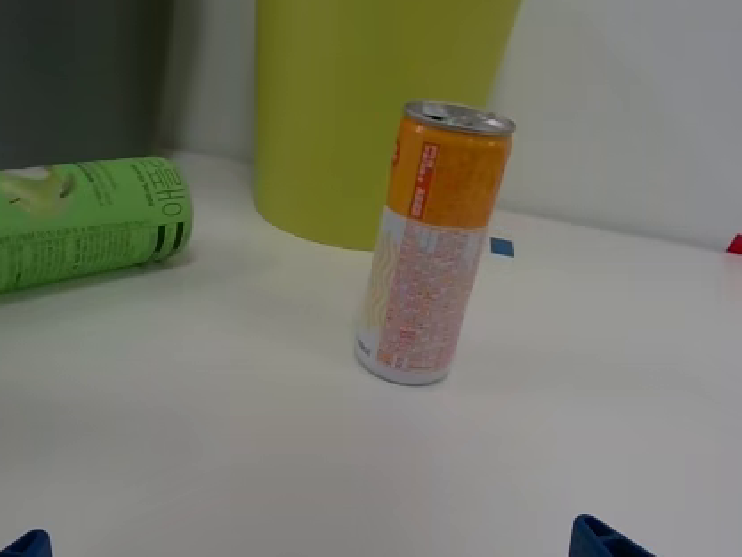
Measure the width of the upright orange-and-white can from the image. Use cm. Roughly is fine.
approximately 5 cm

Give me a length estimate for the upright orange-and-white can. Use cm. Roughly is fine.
approximately 14 cm

